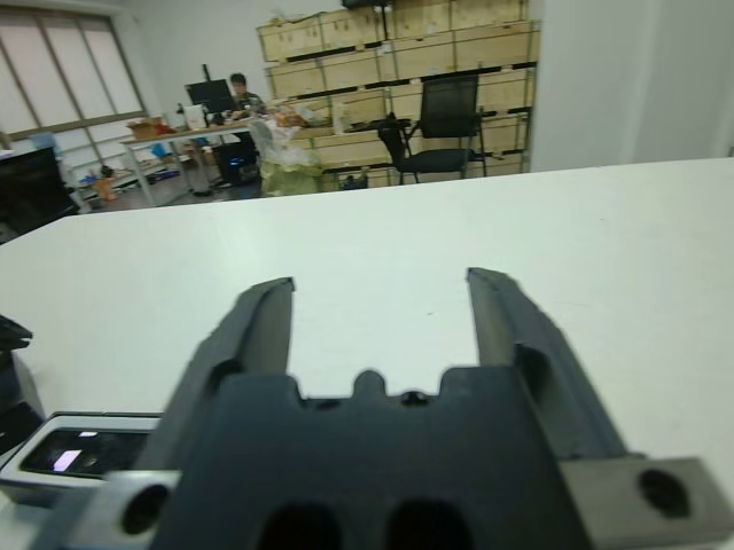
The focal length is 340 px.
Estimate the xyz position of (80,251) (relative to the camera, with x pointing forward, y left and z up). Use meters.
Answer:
(0.532, 0.472, 0.068)

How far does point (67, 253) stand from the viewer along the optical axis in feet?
1.759

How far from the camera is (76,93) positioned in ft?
12.782

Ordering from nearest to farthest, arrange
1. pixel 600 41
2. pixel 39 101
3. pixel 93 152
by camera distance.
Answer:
pixel 600 41 < pixel 39 101 < pixel 93 152

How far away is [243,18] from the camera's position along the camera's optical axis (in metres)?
3.485

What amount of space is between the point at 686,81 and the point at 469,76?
4.396 feet

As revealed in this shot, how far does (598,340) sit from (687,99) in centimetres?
287.3

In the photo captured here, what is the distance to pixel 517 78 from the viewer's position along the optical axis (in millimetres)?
2358

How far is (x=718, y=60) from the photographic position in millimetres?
1930

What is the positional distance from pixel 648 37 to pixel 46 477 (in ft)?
10.001

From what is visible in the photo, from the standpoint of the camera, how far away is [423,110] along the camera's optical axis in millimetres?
2327

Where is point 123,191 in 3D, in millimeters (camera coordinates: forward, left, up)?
(3942, 2983, 1195)

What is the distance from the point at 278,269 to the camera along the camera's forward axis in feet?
1.268

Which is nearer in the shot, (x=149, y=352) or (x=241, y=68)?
(x=149, y=352)

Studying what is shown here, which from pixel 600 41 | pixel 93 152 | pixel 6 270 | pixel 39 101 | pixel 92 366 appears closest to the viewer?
pixel 92 366

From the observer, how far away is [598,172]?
21.40 inches

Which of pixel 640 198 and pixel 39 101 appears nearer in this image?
pixel 640 198

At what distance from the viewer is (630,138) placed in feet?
7.494

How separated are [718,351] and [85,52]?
6.040 metres

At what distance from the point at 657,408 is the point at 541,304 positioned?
0.351 ft

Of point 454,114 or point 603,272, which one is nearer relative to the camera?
point 603,272

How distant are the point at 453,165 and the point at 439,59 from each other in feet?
2.907

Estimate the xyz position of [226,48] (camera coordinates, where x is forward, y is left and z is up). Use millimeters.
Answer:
(3671, 1661, 2677)
